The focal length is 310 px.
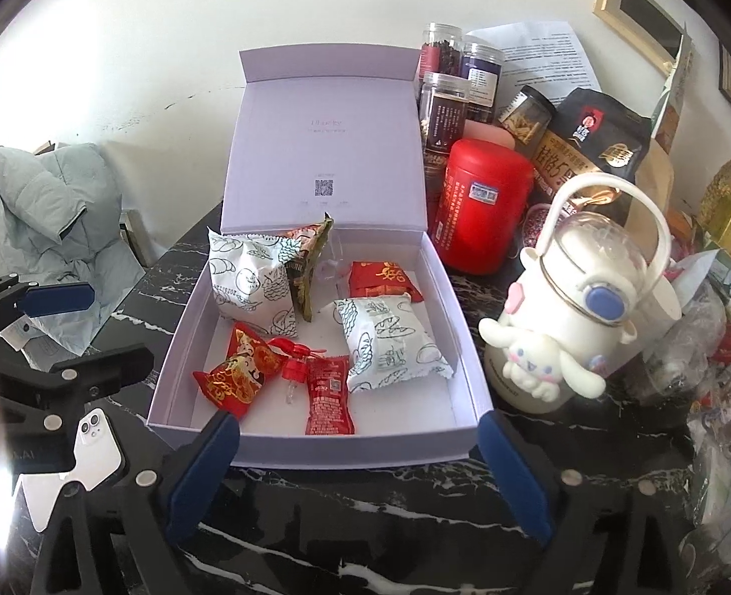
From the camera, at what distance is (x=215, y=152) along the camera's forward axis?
0.552 m

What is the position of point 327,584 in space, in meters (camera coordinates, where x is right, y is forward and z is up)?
(-0.023, 0.130, -0.180)

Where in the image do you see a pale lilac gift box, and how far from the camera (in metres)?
(311, 447), 0.164 metres

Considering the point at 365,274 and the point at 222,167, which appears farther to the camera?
the point at 222,167

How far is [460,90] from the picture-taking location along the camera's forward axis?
0.296 metres

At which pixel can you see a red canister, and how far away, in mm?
(484,209), 307 mm

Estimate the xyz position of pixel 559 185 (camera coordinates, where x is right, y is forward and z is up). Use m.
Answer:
(0.218, 0.282, 0.131)

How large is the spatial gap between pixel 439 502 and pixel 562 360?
129mm

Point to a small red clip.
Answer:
(293, 369)

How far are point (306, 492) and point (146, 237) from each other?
89.7 centimetres

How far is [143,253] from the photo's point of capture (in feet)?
2.552

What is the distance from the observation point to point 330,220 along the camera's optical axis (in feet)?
0.970

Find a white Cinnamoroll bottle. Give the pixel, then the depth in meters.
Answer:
(586, 299), 0.145 meters

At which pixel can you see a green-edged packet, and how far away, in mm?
(308,269), 283 mm

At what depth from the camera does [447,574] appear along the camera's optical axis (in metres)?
0.136

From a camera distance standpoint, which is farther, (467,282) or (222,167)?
(222,167)

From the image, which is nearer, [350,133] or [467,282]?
[350,133]

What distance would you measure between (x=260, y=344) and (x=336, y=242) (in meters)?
0.139

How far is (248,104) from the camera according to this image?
317 mm

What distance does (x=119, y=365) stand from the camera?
98 millimetres

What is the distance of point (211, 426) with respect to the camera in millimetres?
88

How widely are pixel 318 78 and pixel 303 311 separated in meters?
0.309
